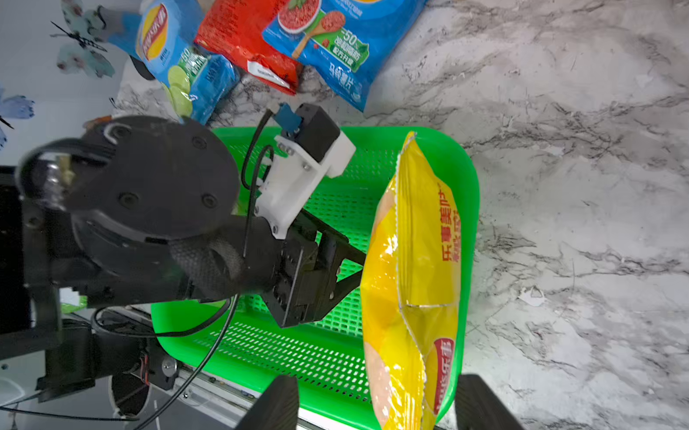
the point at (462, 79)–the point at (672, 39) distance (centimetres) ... 21.1
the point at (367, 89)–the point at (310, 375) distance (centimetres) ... 33.3
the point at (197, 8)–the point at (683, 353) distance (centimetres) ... 74.3
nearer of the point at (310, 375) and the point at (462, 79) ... point at (310, 375)
